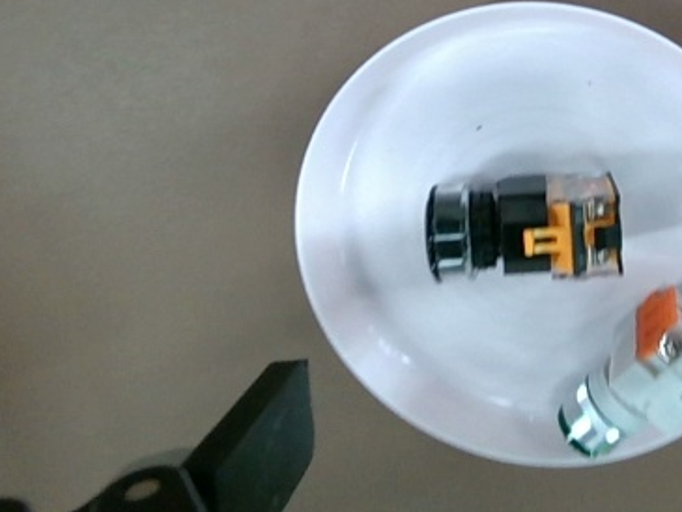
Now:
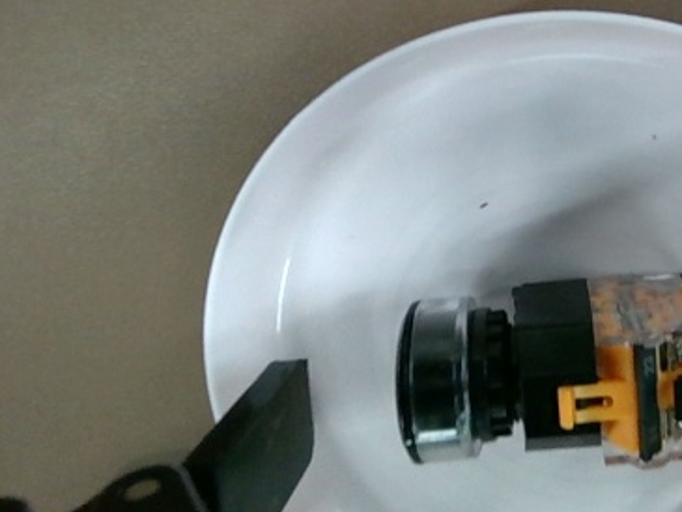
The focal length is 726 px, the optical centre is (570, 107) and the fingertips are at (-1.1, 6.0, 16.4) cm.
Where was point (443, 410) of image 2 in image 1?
[454, 248]
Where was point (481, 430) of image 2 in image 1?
[477, 261]
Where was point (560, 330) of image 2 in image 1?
[526, 201]
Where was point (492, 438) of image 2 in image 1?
[484, 267]
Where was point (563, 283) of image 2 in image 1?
[530, 176]
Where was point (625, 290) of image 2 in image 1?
[569, 181]
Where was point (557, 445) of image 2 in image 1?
[523, 269]
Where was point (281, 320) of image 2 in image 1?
[343, 204]
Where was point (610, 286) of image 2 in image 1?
[560, 179]
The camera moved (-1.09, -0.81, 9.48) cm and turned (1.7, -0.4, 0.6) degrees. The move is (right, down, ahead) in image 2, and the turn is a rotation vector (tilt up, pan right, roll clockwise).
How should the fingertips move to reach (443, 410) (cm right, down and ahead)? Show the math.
In image 1: (454, 248)
Lens distortion: small
Without the rotation = (454, 248) rotated by (-1.7, 0.4, -0.6) degrees = (460, 272)
Shift in y = 272 − 410 = -138 px
Pixels from centre = 272 − 107 = 165 px
Depth = (focal length × move down − pixels from centre × move ahead) / shift = (726 × (-0.81) − 165 × 9.48) / (-138) = (-588.06 − 1564.2) / (-138) = -2152.26 / (-138) = 15.6 cm
Right of the camera = (x − centre x) × depth / focal length = (443 − 570) × 15.6 / 726 = -2.7 cm
Down from the camera = (y − centre y) × depth / focal length = (410 − 107) × 15.6 / 726 = 6.5 cm
Offset = (right, down, depth) − fingertips = (-2.7, 6.5, 15.6) − (-1.1, 6.0, 16.4) = (-1.6, 0.5, -0.8) cm
Would closing now pinch that exact spot? yes
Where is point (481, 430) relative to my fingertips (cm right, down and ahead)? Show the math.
In image 1: (477, 261)
Lens distortion: small
Without the rotation = (477, 261) rotated by (-1.7, 0.4, -0.6) degrees = (483, 284)
Shift in y = 284 − 430 = -146 px
Pixels from centre = 284 − 107 = 177 px
Depth = (focal length × move down − pixels from centre × move ahead) / shift = (726 × (-0.81) − 177 × 9.48) / (-146) = (-588.06 − 1677.96) / (-146) = -2266.02 / (-146) = 15.5 cm
Right of the camera = (x − centre x) × depth / focal length = (481 − 570) × 15.5 / 726 = -1.9 cm
Down from the camera = (y − centre y) × depth / focal length = (430 − 107) × 15.5 / 726 = 6.9 cm
Offset = (right, down, depth) − fingertips = (-1.9, 6.9, 15.5) − (-1.1, 6.0, 16.4) = (-0.8, 0.9, -0.9) cm
Would closing now pinch that exact spot? yes
